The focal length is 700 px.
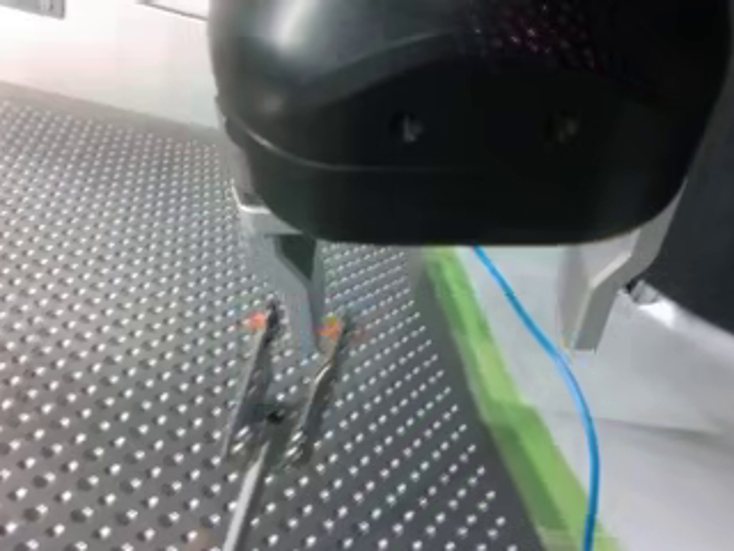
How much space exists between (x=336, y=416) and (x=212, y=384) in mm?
81

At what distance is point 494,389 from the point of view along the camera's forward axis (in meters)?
0.531

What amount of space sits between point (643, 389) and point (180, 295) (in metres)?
0.406

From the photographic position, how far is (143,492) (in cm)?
35.5

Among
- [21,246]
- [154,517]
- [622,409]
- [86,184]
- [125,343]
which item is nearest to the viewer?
[154,517]

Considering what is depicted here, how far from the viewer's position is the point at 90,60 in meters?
1.056

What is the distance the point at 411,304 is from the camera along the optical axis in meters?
0.611

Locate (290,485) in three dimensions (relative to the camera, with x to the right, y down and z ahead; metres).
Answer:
(-0.043, 0.117, 0.387)

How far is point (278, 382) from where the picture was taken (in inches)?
18.22

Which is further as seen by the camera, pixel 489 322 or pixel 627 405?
pixel 489 322

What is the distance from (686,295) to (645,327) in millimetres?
99

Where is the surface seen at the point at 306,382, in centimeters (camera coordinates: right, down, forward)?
(-4.1, 7.3, 47.3)

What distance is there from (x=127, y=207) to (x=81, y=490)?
31.7 cm

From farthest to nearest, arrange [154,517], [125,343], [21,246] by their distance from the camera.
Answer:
[21,246] > [125,343] > [154,517]

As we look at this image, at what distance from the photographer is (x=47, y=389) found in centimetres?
40.2

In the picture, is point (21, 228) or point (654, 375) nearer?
point (21, 228)

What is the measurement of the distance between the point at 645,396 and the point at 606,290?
0.505m

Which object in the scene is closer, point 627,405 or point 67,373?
point 67,373

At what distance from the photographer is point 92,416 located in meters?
0.389

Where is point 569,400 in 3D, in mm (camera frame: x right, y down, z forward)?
(163, 101, 553)

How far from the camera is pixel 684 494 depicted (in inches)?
19.38

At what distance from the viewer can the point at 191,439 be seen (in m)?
0.395

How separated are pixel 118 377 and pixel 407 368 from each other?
0.671ft
